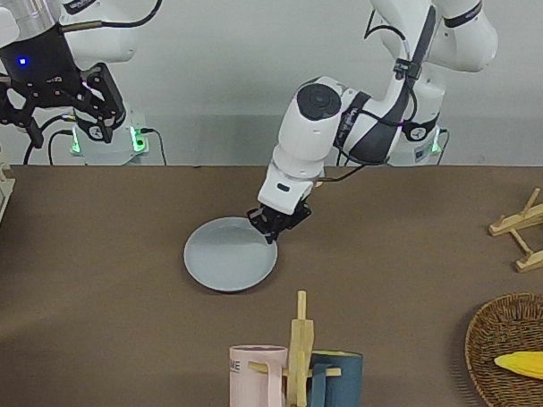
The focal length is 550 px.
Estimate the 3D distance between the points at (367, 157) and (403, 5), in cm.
23.3
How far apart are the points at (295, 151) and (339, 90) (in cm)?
12.8
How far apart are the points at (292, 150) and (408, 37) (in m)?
0.250
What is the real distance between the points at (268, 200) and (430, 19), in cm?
37.4
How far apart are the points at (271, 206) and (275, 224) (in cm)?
13.6
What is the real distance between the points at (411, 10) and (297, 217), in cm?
40.8
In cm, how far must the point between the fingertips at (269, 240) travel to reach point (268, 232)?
4.4
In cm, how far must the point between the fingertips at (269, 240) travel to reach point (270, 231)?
5.1
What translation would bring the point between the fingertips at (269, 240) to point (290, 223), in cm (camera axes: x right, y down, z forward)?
4.0, -3.1, -4.4
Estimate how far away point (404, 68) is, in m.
0.864
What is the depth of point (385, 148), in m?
0.894
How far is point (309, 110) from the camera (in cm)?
81.6
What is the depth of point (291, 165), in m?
0.892
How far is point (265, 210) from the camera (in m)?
1.008
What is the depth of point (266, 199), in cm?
90.6
